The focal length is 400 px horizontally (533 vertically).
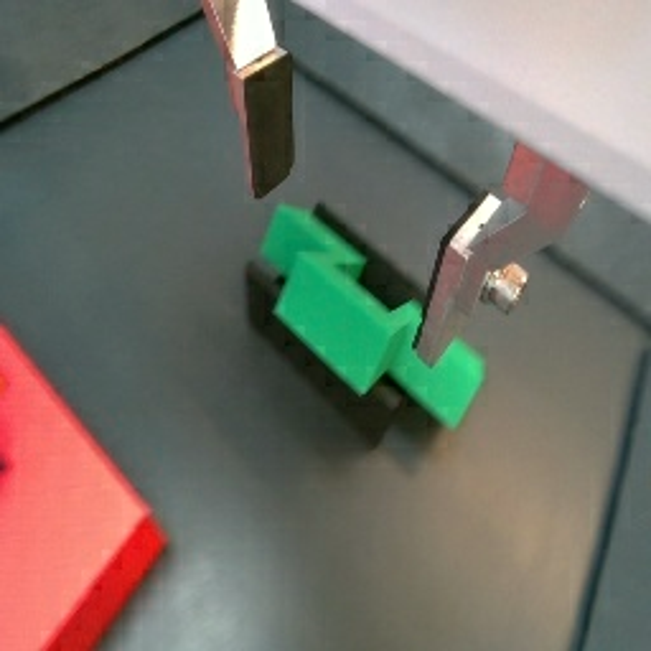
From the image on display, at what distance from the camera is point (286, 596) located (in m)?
0.229

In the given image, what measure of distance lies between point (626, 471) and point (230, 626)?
27.9 centimetres

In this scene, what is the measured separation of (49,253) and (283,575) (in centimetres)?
25.7

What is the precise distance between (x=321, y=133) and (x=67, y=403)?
29.7cm

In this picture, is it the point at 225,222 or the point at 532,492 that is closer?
the point at 532,492

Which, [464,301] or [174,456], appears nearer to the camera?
[464,301]

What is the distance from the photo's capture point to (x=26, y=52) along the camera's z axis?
364 mm

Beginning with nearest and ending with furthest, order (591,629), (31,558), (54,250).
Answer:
(31,558)
(591,629)
(54,250)

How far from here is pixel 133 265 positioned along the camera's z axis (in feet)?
1.034

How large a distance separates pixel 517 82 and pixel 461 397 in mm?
200

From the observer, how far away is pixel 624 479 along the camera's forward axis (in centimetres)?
27.8

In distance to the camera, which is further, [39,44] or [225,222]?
[39,44]

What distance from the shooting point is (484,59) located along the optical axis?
0.208 feet

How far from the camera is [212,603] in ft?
0.732

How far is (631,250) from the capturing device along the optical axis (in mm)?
351

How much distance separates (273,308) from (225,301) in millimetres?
60

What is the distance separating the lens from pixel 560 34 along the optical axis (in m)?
0.058

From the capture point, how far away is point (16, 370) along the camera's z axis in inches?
8.31

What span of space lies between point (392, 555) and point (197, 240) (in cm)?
23.6

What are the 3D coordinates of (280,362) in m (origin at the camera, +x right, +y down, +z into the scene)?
(-0.027, 0.019, 0.294)

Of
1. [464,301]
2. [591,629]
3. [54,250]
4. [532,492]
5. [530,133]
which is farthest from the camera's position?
[54,250]

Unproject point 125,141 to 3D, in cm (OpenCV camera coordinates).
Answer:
(-18.2, -13.3, 37.5)

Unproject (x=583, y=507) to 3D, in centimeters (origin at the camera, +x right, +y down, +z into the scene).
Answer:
(18.4, 9.3, 27.4)
